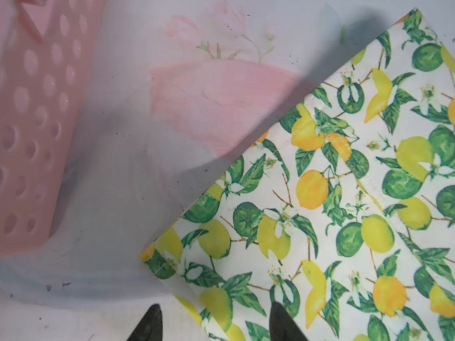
With the pink basket seen at (13, 135) as the destination, does the lemon skirt seen at (391, 205) travel closer to the camera or farther from the camera? Closer
Toward the lemon skirt seen at (391, 205), does the pink basket seen at (13, 135) need to move up or down in the image? Down
How should the gripper move sideways to get away from the pink basket seen at (13, 135): to the left or to the right? Right
Toward the lemon skirt seen at (391, 205): must the pink basket seen at (13, 135) shift left or right in the frame? Right
